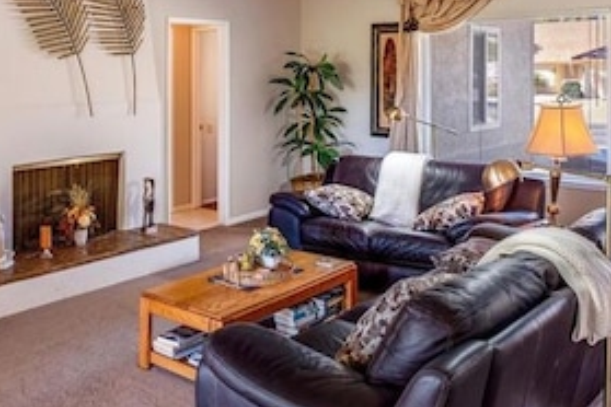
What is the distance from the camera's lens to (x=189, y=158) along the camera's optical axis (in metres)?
7.65

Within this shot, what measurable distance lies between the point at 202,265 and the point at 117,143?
3.95 feet

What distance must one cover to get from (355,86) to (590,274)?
4792 mm

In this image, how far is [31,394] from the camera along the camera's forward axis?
10.9 ft

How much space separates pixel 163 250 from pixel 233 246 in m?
0.85

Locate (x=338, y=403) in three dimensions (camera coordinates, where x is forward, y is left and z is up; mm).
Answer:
(2092, -87, -566)

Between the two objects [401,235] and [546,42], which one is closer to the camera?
[401,235]

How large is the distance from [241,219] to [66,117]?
7.76ft

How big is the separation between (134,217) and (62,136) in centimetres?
99

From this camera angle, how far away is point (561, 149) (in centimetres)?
361

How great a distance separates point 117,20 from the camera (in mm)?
5329

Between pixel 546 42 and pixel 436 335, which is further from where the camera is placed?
pixel 546 42

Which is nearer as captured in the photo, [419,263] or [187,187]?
[419,263]

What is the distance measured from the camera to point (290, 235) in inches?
204

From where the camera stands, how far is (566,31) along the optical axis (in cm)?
583

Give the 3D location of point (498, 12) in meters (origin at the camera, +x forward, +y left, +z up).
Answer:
(6.08, -1.69, 1.71)

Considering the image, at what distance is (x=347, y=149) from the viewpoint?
722 centimetres

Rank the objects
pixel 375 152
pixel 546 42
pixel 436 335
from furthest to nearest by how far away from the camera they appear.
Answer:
1. pixel 375 152
2. pixel 546 42
3. pixel 436 335

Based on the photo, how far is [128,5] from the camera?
17.7 feet

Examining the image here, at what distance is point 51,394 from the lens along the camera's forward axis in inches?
131

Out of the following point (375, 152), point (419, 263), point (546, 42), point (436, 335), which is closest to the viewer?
point (436, 335)

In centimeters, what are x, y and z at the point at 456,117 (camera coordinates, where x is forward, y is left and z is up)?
(661, -142, 85)

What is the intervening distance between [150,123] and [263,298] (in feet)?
9.03
